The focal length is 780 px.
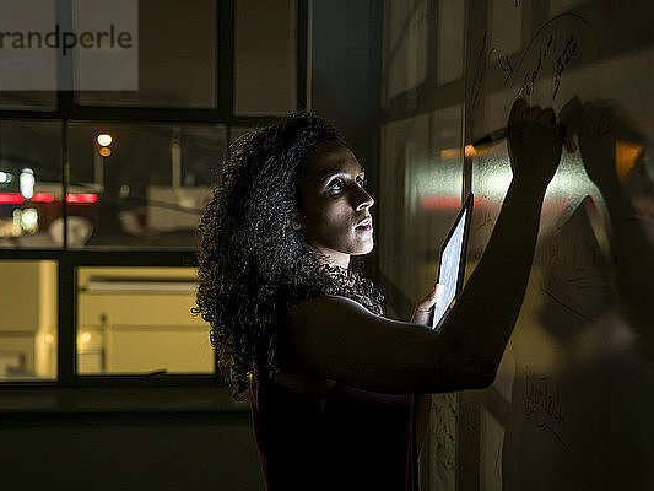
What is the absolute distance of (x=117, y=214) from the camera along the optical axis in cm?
362

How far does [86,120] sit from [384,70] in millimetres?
1398

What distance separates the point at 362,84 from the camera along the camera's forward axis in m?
3.49

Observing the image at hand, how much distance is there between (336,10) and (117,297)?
1.67 metres

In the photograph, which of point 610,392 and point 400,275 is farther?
point 400,275

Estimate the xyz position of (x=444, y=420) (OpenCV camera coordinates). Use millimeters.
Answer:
(328, 487, 2166)

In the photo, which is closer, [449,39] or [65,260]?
[449,39]

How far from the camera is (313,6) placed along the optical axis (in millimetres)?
3482

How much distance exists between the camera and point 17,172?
357 centimetres

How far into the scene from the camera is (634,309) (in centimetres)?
93

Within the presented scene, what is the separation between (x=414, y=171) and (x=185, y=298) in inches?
63.2

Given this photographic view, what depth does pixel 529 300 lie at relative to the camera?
4.43ft

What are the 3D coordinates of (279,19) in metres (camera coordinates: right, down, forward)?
(-0.22, -1.06, 3.62)

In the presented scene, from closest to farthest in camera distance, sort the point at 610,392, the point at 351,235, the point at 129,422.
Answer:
the point at 610,392
the point at 351,235
the point at 129,422

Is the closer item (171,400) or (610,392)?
(610,392)

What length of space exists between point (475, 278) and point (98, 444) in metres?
2.86

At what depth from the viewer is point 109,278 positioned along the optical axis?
3.65 m

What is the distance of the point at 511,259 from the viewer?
37.2 inches

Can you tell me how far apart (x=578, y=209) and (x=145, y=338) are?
2936 mm

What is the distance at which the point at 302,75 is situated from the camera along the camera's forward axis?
11.8 feet

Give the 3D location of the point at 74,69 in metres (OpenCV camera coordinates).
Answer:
(-1.16, -0.81, 3.56)

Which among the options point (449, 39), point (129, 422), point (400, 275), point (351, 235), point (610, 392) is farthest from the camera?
point (129, 422)

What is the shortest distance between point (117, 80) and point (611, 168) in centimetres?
299
